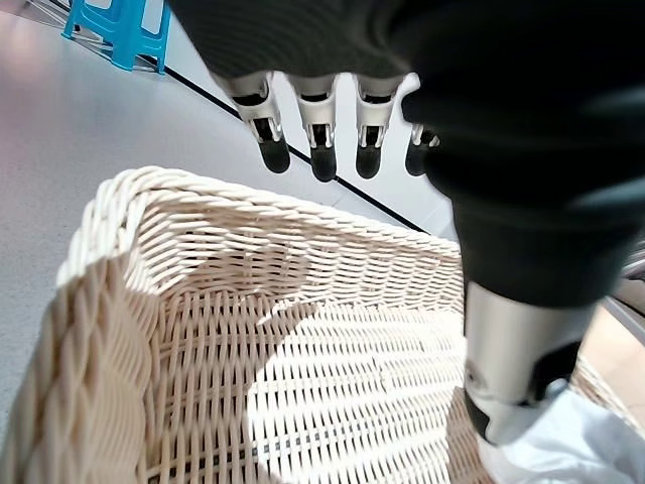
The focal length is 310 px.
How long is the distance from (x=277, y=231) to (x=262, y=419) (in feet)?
0.349

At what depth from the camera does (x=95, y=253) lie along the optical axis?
0.104 meters

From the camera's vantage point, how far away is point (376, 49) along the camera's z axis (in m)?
0.063

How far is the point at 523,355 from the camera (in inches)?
2.58

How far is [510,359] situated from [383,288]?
0.201 meters

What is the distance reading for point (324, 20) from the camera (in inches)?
2.37

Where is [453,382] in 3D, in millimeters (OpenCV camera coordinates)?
(103, 102, 265)

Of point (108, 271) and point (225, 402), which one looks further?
point (225, 402)

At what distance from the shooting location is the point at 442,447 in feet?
0.708

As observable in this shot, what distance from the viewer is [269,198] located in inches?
7.08

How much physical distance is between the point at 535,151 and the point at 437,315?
0.289 metres

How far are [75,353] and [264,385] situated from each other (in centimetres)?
11.3

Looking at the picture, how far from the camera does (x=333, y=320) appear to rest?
0.242 metres

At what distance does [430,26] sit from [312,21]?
0.083 ft

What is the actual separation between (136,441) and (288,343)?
99mm

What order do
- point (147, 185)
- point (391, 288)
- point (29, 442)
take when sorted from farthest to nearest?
point (391, 288) → point (147, 185) → point (29, 442)

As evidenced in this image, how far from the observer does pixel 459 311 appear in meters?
0.340

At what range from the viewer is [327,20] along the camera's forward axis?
2.37 inches

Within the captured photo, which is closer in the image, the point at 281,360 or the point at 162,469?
the point at 162,469

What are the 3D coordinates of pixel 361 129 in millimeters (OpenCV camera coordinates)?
(15, -64, 154)

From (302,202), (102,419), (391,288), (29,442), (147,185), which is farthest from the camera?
(391,288)

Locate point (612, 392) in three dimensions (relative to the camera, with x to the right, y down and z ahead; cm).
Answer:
(24.5, 11.5, 27.3)

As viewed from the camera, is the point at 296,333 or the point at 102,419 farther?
the point at 296,333
